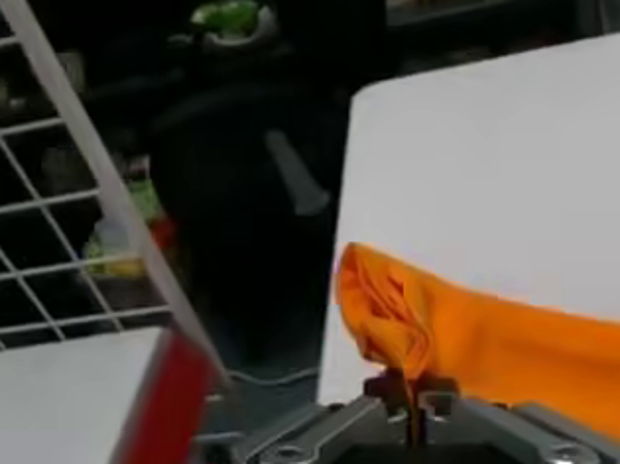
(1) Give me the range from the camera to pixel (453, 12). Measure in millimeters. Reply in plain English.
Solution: Pixel (453, 12) appears at a camera distance of 1654 millimeters.
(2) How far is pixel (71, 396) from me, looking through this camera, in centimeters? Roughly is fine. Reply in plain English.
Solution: Looking through the camera, pixel (71, 396) is about 44 centimeters away.
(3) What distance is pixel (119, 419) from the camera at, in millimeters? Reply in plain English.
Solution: Pixel (119, 419) sits 409 millimeters from the camera.
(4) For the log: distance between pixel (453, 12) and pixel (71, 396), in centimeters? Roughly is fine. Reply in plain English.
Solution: The distance separating pixel (453, 12) and pixel (71, 396) is roughly 149 centimeters.
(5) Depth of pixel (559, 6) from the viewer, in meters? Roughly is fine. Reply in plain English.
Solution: Along the camera's viewing axis, pixel (559, 6) is 1.85 meters out.
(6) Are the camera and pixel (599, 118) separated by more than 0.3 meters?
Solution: Yes.
